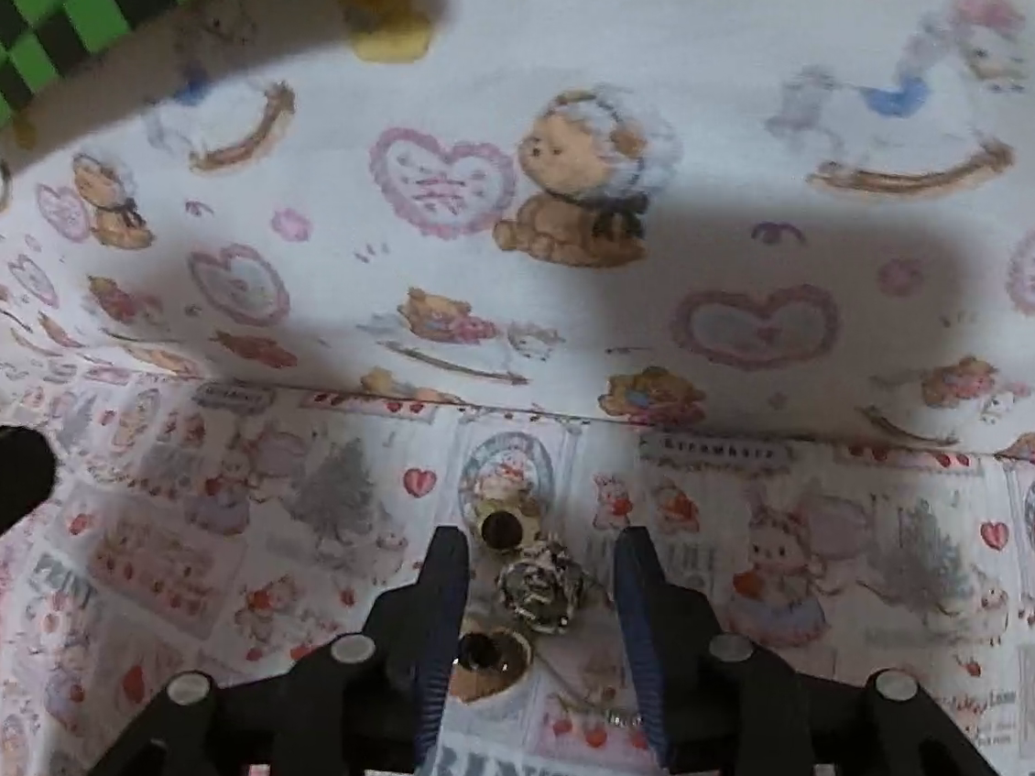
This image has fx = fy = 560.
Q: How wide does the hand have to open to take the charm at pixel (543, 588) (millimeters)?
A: Probably around 21 millimeters.
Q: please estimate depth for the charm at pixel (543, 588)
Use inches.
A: I'd say 5.4 inches.
